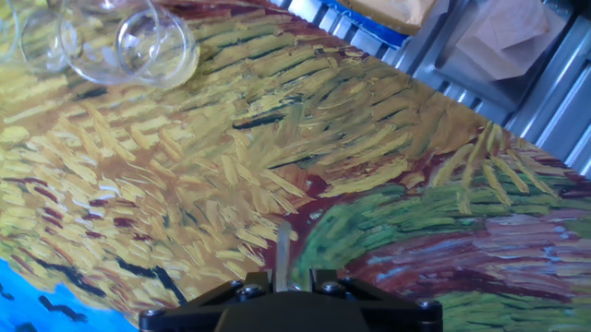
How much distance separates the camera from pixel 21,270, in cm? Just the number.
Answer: 52.3
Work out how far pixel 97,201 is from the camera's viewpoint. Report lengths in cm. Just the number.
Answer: 50.6
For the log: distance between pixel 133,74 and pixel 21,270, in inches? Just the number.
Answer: 11.4
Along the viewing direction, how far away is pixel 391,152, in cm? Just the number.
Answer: 47.3
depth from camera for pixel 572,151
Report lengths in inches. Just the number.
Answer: 18.2
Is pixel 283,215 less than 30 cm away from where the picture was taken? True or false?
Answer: false
